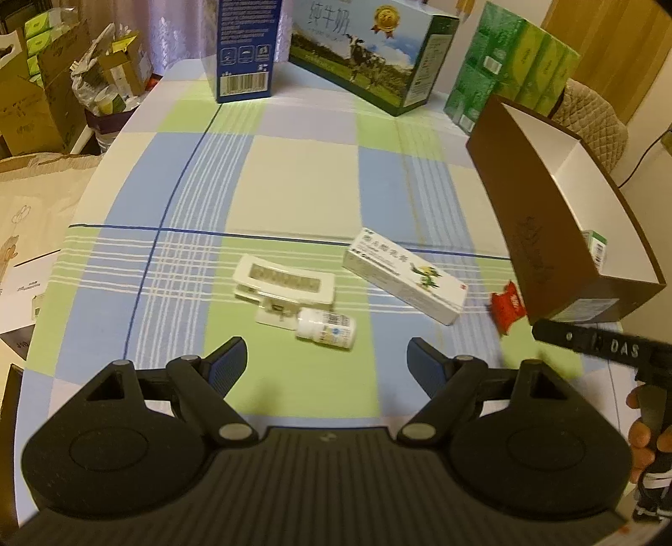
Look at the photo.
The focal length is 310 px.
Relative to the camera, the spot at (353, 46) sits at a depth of 44.4 centimetres.
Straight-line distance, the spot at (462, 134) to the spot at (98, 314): 62.1 centimetres.
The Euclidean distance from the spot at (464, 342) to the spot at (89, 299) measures 37.5 centimetres.
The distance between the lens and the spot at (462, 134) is 51.6 centimetres.
